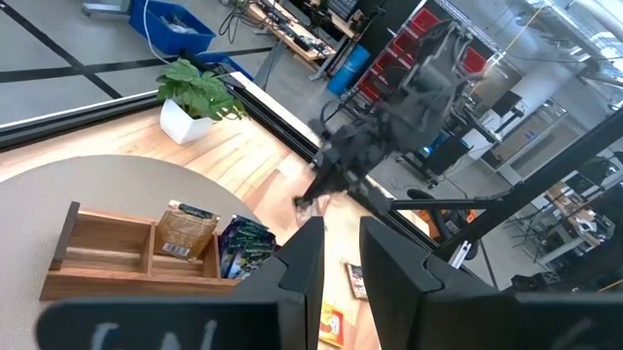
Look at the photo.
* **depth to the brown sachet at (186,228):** 1.3ft.
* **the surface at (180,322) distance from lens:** 0.1ft.
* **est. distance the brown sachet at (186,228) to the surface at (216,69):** 7.5ft.
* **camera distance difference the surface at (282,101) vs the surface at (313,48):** 3.8ft.
